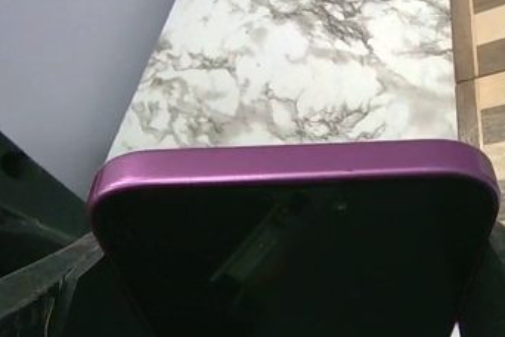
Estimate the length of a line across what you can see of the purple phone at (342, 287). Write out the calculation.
Real size ~ 6.7 cm
Edges: (132, 296), (468, 283)
Apparent size = sqrt((468 - 132)**2 + (296 - 283)**2) = 336 px
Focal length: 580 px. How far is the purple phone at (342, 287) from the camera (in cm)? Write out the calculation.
Distance = focal length * real size / apparent size = 580 * 6.7 / 336 = 11.6 cm
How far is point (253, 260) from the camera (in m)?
0.106
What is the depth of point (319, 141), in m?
0.582
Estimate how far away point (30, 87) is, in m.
0.744
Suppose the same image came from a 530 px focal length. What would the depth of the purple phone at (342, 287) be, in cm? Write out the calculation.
Distance = focal length * real size / apparent size = 530 * 6.7 / 336 = 10.6 cm
